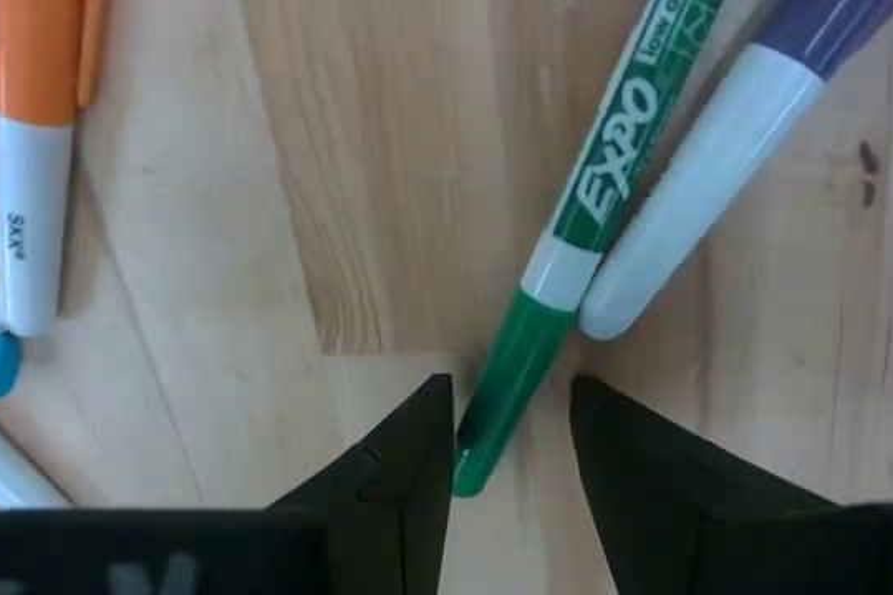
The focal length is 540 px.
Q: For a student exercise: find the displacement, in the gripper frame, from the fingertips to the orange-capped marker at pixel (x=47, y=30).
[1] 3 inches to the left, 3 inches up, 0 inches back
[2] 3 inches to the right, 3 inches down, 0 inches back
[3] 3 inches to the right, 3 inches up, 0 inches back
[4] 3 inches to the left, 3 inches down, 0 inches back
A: [1]
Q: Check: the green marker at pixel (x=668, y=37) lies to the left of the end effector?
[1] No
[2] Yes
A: [1]
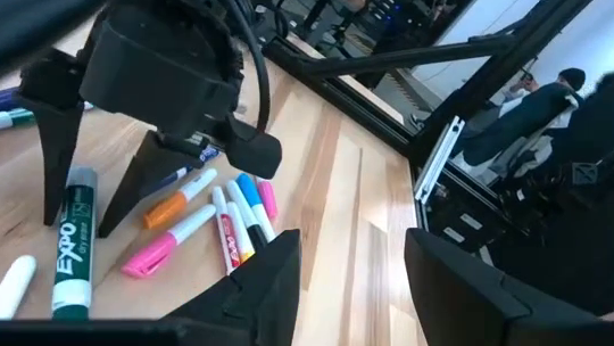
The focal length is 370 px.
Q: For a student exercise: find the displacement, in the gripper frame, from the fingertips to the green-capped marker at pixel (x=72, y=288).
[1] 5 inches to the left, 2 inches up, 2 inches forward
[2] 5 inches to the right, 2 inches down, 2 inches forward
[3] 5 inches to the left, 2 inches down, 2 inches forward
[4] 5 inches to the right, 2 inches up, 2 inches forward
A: [3]
